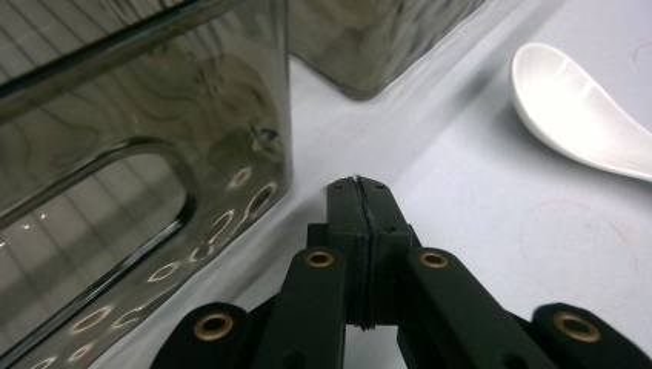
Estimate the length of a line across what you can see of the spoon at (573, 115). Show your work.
True span ≈ 6.2 cm
Opposite edges: (514, 59), (639, 179)
Apparent span = √((639 - 514)² + (179 - 59)²) = 173 px
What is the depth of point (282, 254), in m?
0.11
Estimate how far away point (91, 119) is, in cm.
4.6
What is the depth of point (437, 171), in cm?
12.6
